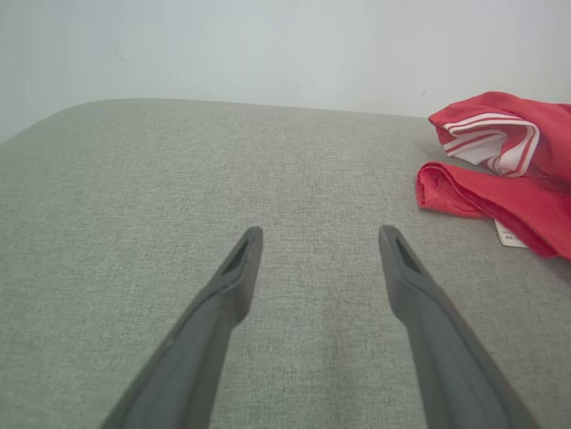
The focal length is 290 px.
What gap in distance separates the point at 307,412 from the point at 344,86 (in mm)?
576

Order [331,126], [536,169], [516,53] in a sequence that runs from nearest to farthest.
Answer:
[536,169] < [331,126] < [516,53]

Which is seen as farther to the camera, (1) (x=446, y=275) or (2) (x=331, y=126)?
(2) (x=331, y=126)

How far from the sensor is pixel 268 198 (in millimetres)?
238

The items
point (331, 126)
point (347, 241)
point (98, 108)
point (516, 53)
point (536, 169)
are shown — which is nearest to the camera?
point (347, 241)

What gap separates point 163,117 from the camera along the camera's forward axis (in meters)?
0.372

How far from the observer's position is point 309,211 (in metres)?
0.226

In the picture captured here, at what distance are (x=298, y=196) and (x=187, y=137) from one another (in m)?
0.158

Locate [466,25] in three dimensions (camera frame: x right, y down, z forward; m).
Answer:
(0.332, -0.352, 0.496)

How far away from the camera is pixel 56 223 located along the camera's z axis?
0.720 ft

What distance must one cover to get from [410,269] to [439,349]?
0.026 meters

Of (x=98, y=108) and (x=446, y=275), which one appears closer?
(x=446, y=275)

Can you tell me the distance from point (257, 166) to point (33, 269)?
0.578ft

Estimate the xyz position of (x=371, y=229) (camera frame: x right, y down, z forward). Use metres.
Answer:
(0.065, 0.011, 0.211)

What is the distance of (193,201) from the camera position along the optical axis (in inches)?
9.28

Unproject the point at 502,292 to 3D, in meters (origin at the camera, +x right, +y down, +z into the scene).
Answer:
(0.145, 0.052, 0.173)

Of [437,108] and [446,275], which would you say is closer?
[446,275]

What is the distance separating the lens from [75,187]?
0.251 meters

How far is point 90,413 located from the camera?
136 mm

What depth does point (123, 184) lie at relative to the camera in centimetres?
25.3

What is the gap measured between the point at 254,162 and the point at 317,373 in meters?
0.193

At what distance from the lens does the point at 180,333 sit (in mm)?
68

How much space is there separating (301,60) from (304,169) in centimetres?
38.3
